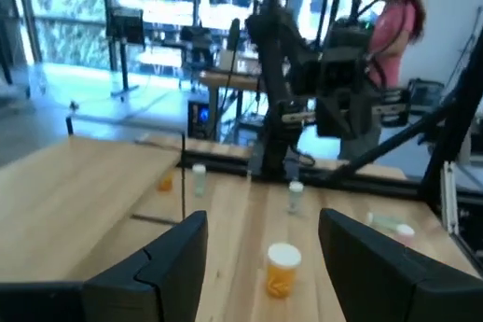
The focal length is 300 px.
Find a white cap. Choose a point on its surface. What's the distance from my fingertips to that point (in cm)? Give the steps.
Where the fingertips would meet: at (263, 223), depth ≈ 11.0 cm
White cap: at (284, 257), depth ≈ 40.5 cm
Ahead = object depth − fingertip depth = 40.5 − 11.0 = 29.5 cm
Right of the fingertips ≈ 5.6 cm
Down from the fingertips ≈ 9.6 cm
Total distance = √(ahead² + right² + down²) = √(29.5² + 5.6² + 9.6²) = 31.5 cm
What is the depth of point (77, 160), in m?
0.429
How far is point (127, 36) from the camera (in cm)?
378.1
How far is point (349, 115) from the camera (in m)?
0.412
